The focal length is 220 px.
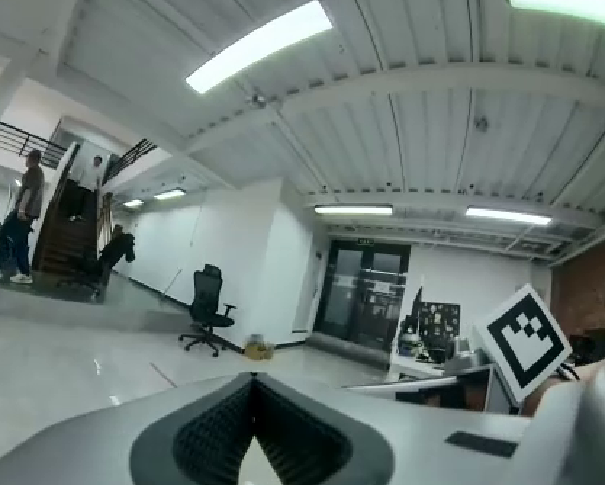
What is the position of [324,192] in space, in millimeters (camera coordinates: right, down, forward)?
(386, -866, 3870)

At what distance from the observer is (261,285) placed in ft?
10.340

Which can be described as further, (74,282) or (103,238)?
(103,238)

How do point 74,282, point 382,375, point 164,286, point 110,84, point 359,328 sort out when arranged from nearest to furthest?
point 110,84 < point 74,282 < point 382,375 < point 164,286 < point 359,328

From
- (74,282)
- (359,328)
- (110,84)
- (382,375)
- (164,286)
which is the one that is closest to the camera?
(110,84)

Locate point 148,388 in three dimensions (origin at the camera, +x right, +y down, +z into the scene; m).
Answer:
(-1.133, 1.119, 1.176)

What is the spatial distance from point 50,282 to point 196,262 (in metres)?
2.522

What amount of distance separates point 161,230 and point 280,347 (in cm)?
394.9

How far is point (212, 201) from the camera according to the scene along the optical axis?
161.10 inches

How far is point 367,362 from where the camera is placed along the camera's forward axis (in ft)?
14.117

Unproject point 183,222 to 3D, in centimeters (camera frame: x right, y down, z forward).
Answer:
(-256.7, -48.8, 434.1)

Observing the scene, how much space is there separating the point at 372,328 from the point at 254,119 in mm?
4468

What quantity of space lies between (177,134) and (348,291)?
4.566 metres

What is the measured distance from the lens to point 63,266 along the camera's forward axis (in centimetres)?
250.7

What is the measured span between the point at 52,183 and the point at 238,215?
3769 millimetres

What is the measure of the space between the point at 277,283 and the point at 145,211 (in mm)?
4853

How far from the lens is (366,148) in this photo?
2637 mm

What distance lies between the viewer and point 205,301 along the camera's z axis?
271.3 centimetres

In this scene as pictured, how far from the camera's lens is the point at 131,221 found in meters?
5.386

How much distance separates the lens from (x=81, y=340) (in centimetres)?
134.5

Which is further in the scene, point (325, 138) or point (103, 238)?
point (103, 238)

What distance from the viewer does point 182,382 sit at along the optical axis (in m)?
1.465
